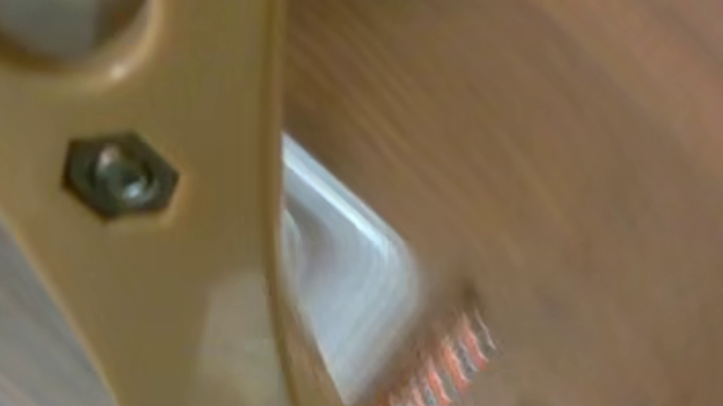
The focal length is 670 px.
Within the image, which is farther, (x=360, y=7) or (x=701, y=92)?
(x=701, y=92)

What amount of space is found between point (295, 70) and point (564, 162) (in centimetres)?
13.4

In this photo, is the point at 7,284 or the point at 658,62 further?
the point at 658,62

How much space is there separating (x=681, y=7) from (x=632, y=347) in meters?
0.162

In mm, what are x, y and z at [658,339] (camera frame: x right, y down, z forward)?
(141, 66, 339)

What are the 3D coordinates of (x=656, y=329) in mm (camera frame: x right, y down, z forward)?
(140, 61, 338)

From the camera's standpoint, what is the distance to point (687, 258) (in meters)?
0.338

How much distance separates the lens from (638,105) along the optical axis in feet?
1.085

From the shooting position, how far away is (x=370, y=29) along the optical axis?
1.023 feet

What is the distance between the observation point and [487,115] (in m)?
0.321

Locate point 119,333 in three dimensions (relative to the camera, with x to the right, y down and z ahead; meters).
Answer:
(-0.026, 0.014, 0.068)

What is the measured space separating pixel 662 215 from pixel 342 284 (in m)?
0.156

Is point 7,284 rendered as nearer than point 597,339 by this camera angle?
Yes

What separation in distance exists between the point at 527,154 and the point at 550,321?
0.266ft

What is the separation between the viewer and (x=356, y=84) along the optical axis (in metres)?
0.312

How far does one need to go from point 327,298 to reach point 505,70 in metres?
0.136

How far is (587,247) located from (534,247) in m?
0.025

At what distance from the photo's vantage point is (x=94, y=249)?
64 mm

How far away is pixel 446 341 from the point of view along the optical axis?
1.067ft

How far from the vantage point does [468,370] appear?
32.7cm

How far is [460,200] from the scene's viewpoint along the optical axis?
32.2 centimetres
